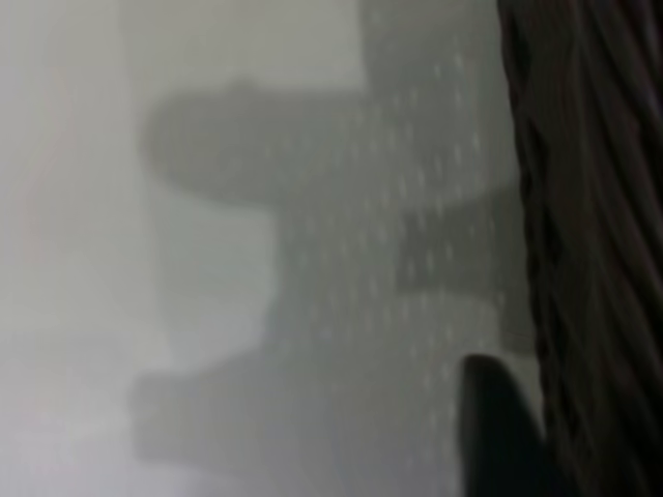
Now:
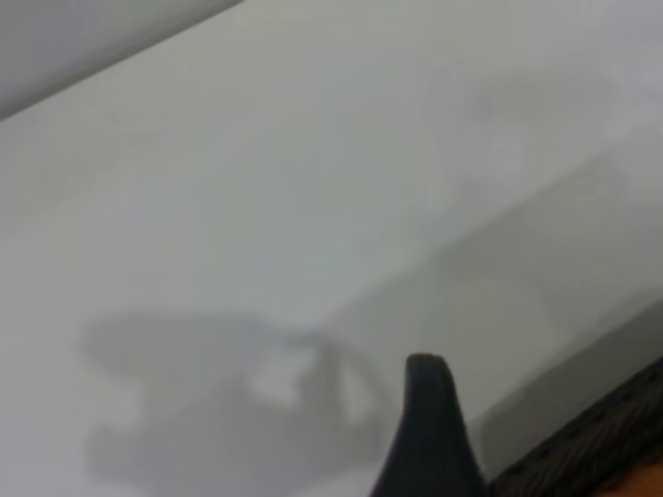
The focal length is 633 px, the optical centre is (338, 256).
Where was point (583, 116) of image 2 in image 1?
out of view
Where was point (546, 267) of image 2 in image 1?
out of view
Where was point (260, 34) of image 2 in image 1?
out of view
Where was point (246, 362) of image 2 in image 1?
[289, 202]
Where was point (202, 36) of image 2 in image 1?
out of view
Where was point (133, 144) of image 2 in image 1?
out of view
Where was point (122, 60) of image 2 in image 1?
out of view
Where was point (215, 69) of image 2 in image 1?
out of view
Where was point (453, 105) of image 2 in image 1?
out of view
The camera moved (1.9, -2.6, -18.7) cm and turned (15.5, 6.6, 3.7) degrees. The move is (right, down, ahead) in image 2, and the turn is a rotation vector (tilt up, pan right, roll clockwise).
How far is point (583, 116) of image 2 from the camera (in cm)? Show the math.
Match in image 1: out of view, so can't triangulate
Estimated depth ≈ 41.8 cm
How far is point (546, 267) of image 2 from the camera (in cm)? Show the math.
Match in image 1: out of view, so can't triangulate
Estimated depth ≈ 39.7 cm
